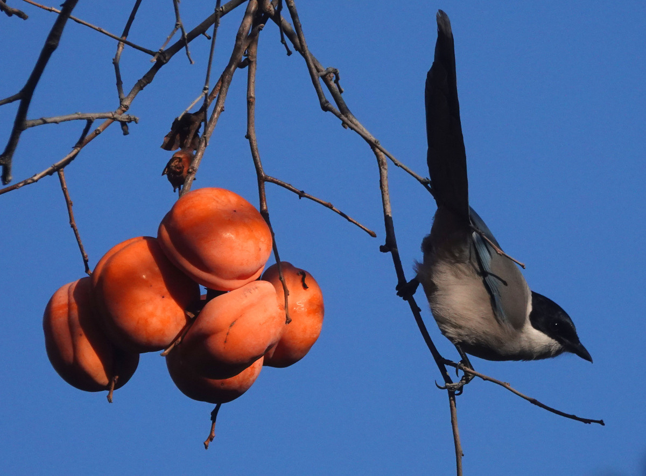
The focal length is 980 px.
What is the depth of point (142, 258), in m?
0.632
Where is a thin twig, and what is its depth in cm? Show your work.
Position in the image: (411, 300)
Edges: (372, 149), (460, 475)
Size in pixels = √((460 - 372)² + (475 - 149)²) = 338 px
Actual size ≈ 27.0 cm
Distance = focal length · actual size / size in pixels = 980 · 27.0 / 338 = 78.3 cm
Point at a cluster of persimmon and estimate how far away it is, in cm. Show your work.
Position in the image: (176, 306)
Edges: (44, 335), (312, 277)
Size in pixels = √((312 - 44)² + (335 - 277)²) = 274 px
Actual size ≈ 17.7 cm
Distance = focal length · actual size / size in pixels = 980 · 17.7 / 274 = 63.3 cm
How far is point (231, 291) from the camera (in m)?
0.636
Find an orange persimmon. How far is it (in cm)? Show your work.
Position in the image: (142, 295)
Edges: (125, 242), (159, 349)
Size in pixels = √((159 - 125)² + (349 - 242)²) = 112 px
Actual size ≈ 7.1 cm
Distance = focal length · actual size / size in pixels = 980 · 7.1 / 112 = 62.1 cm
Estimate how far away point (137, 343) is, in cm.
61.8
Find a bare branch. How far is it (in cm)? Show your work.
Position in the image: (259, 162)
Edges: (251, 41), (286, 321)
Size in pixels = √((286 - 251)² + (321 - 41)²) = 282 px
Actual size ≈ 20.6 cm
Distance = focal length · actual size / size in pixels = 980 · 20.6 / 282 = 71.6 cm
